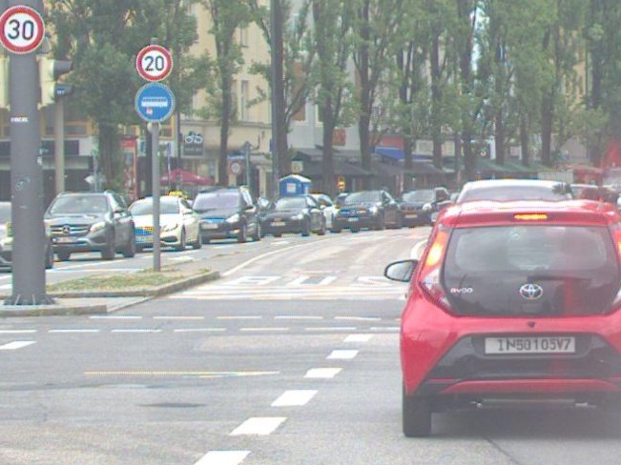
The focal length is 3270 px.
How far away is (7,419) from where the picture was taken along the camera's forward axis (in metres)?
22.5

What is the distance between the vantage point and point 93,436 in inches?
803

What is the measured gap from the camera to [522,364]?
19390mm

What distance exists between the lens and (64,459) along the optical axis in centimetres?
1899

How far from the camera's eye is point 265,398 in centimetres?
2432

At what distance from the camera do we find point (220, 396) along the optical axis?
2461cm

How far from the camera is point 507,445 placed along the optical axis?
19.5 m

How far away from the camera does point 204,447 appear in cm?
1955
